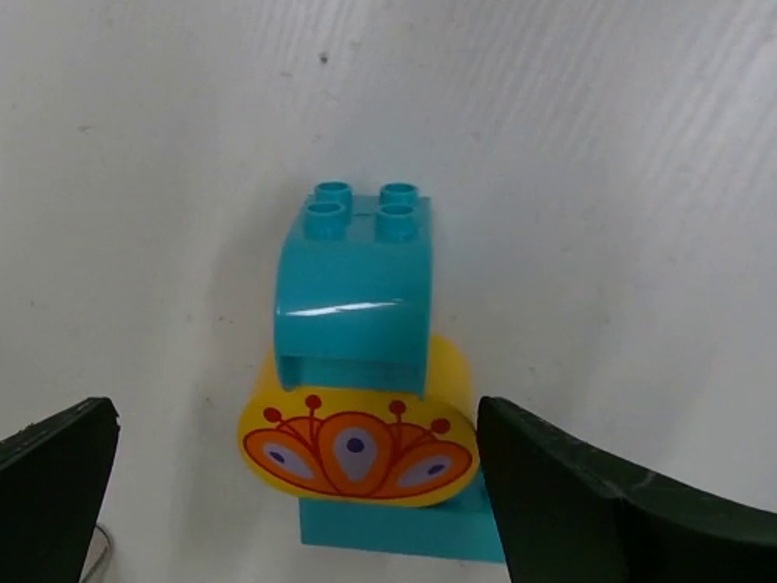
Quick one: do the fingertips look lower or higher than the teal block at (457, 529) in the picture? higher
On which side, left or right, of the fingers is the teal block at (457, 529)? right
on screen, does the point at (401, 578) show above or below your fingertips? below
